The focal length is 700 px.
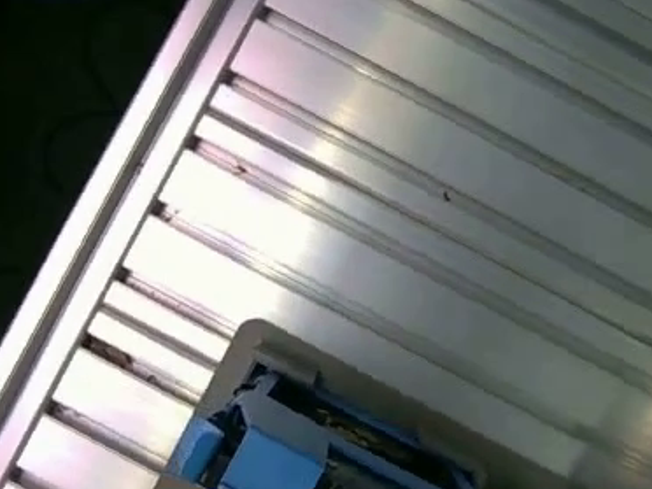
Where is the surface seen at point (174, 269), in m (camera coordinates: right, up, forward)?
(-0.080, -0.013, 0.375)

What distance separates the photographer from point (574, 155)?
37.2 cm

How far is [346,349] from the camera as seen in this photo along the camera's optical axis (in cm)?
36.8

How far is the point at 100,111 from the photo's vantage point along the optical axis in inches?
47.10

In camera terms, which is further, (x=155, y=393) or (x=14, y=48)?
(x=14, y=48)

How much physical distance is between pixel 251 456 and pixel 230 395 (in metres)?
0.15

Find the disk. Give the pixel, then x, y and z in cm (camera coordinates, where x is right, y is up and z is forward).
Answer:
[319, 465], at (-0.2, -6.7, 21.0)

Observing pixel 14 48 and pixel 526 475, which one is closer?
pixel 526 475

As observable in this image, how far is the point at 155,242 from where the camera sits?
14.81 inches

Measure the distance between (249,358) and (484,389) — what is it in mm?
125

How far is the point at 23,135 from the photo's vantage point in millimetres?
1198

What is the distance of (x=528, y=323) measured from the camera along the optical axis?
36.7 centimetres

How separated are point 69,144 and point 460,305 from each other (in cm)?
98.5

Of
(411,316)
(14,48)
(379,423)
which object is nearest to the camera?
(379,423)

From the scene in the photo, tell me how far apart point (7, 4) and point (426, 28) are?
1.06m

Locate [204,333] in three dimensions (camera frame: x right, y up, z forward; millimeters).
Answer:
(-64, -48, 373)

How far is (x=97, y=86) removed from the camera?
120.0cm

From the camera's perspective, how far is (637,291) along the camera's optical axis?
0.37m
